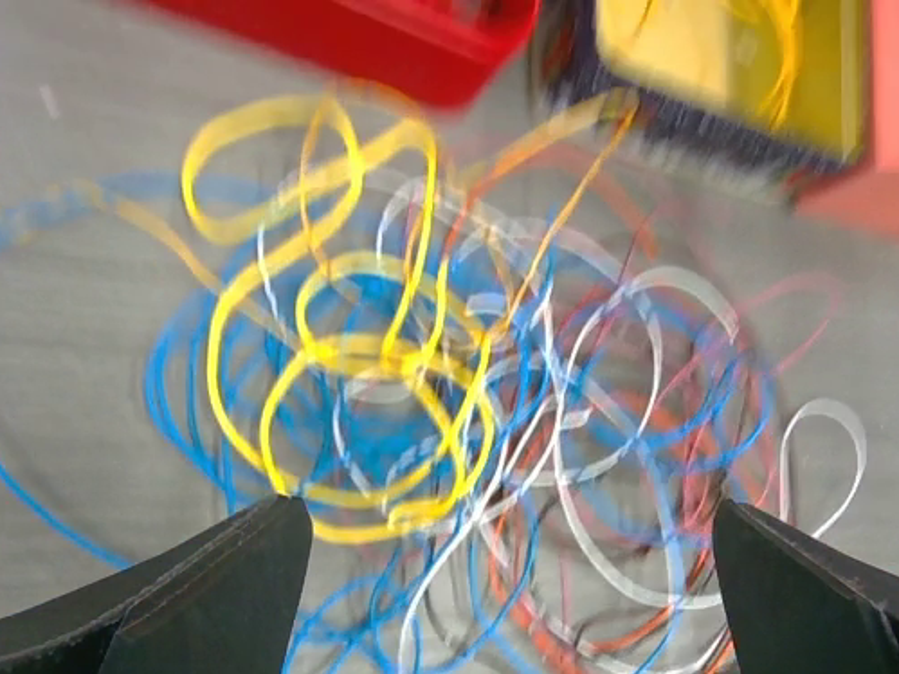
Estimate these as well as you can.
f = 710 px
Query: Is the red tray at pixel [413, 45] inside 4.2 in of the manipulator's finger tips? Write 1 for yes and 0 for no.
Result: 0
